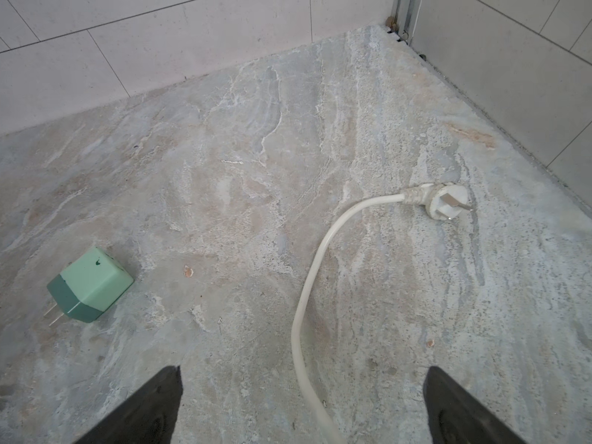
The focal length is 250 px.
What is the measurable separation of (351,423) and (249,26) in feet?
1.577

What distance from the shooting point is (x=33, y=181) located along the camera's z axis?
309 mm

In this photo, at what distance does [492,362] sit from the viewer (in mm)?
164

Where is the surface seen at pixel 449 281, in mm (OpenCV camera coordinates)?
(122, 45, 195)

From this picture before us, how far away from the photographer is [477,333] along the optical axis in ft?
0.570

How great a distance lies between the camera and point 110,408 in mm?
171

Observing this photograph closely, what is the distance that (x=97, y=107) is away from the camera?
0.379 metres

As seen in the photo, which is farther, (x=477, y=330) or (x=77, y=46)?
(x=77, y=46)

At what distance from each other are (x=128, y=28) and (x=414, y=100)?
0.392m

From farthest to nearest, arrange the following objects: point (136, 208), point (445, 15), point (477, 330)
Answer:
point (445, 15) → point (136, 208) → point (477, 330)

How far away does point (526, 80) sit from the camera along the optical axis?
0.300m

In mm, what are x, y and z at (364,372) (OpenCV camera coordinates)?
(48, 98, 168)

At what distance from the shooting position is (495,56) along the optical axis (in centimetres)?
32.9

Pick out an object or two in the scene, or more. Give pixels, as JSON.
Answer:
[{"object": "white cable", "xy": [310, 276]}]

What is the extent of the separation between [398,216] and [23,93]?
0.533m

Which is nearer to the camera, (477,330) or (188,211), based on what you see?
(477,330)

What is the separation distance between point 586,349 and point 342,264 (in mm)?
170

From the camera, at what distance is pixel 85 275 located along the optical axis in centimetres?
20.0
